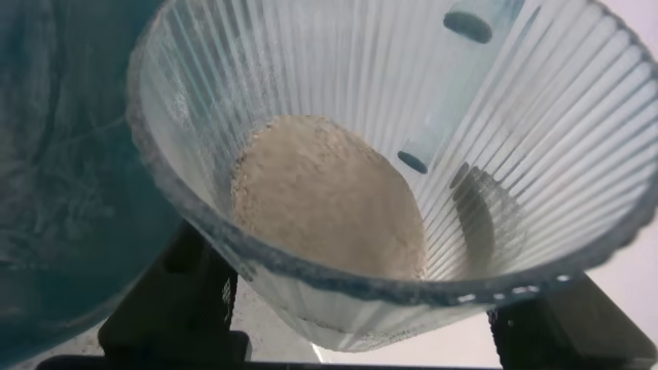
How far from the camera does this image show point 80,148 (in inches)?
5.14

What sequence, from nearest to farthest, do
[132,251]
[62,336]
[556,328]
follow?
[556,328]
[62,336]
[132,251]

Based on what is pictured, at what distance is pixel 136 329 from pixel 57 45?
0.129 metres

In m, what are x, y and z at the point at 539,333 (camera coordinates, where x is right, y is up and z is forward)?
(0.047, -0.032, 0.073)

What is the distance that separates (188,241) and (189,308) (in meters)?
0.021

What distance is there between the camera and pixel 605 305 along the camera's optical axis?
0.231 ft

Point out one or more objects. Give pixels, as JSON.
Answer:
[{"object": "cup", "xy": [391, 164]}]

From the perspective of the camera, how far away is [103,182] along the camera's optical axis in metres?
0.128

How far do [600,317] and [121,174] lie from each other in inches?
6.02

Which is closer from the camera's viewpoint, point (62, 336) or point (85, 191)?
point (62, 336)

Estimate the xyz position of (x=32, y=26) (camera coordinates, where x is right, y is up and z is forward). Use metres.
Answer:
(-0.113, 0.062, 0.127)

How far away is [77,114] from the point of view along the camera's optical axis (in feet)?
0.435

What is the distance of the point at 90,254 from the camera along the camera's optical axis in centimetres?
11.5

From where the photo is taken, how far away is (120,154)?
0.131 meters

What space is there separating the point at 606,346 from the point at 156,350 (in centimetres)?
8.6

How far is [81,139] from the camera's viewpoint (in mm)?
131

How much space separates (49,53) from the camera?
13.1 centimetres

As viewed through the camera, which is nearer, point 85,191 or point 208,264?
point 208,264
